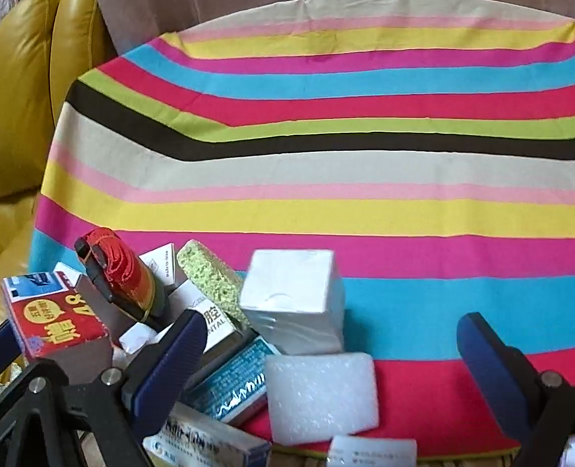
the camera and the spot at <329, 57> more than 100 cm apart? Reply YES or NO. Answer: NO
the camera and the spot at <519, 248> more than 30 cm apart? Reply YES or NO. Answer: NO
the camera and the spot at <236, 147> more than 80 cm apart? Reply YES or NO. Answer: NO
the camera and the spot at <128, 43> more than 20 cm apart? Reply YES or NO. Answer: YES
